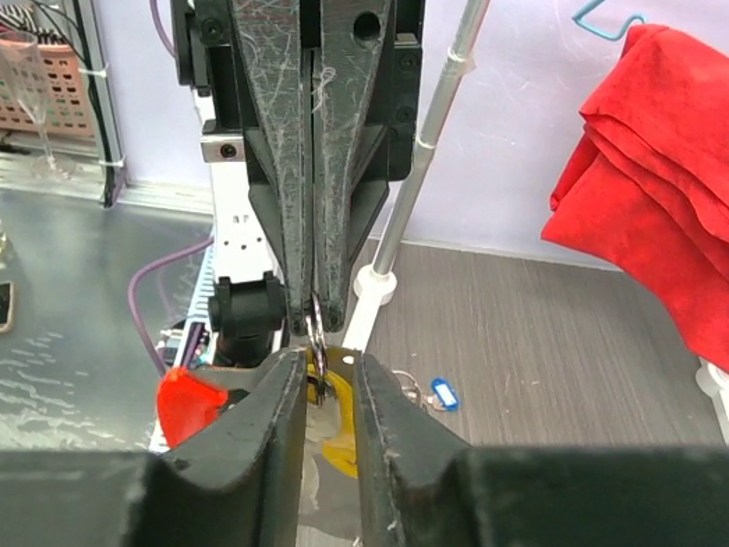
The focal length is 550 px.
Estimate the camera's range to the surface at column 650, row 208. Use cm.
About 64.4 cm from the camera.
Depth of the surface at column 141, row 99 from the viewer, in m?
Looks like 0.774 m.
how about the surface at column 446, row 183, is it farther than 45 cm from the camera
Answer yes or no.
yes
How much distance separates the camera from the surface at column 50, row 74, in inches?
The surface at column 50, row 74 sits about 31.6 in away.
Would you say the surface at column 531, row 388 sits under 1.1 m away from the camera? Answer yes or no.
yes
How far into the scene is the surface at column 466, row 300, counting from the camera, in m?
0.825 m.
